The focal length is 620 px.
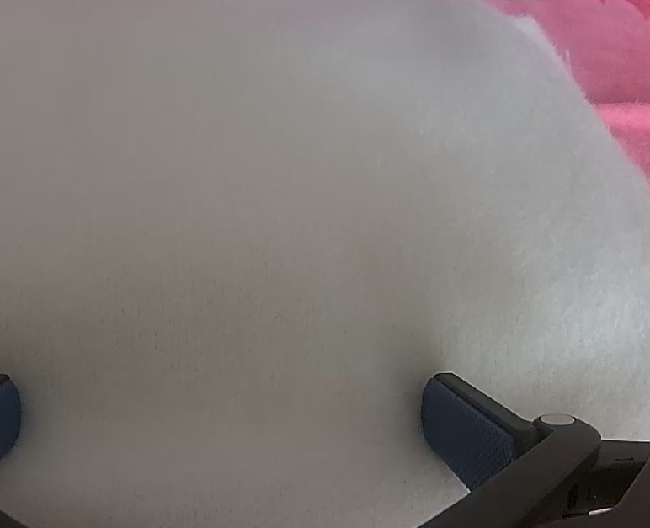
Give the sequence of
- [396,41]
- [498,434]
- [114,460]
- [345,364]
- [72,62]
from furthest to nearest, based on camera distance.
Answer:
[396,41] → [72,62] → [345,364] → [114,460] → [498,434]

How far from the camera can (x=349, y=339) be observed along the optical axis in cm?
15.2

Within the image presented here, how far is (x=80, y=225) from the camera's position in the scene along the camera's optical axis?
153mm

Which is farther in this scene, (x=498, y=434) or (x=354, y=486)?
(x=354, y=486)

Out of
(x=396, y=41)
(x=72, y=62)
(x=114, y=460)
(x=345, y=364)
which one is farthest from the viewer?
(x=396, y=41)

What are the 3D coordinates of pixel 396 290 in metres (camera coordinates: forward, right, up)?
(0.160, 0.018, -0.007)

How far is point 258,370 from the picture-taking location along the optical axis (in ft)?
0.47

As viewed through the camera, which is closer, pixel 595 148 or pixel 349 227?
pixel 349 227

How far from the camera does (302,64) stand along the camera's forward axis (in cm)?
21.3

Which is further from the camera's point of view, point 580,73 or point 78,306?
point 580,73

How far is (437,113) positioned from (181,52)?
0.09 metres

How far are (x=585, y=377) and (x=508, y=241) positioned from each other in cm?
4.3

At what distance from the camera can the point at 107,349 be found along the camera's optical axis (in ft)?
0.46

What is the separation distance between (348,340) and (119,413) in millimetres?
56

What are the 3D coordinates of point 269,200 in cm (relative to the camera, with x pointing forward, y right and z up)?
(16.9, -1.5, 1.7)

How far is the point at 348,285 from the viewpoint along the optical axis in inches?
6.26

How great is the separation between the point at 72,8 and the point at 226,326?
0.17 meters

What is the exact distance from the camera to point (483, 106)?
0.21m

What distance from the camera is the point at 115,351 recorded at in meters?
0.14

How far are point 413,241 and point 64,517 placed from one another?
11.0cm

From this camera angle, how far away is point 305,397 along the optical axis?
0.14m

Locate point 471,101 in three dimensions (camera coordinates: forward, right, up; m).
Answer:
(0.209, 0.052, 0.055)

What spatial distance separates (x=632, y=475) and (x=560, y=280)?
0.284ft
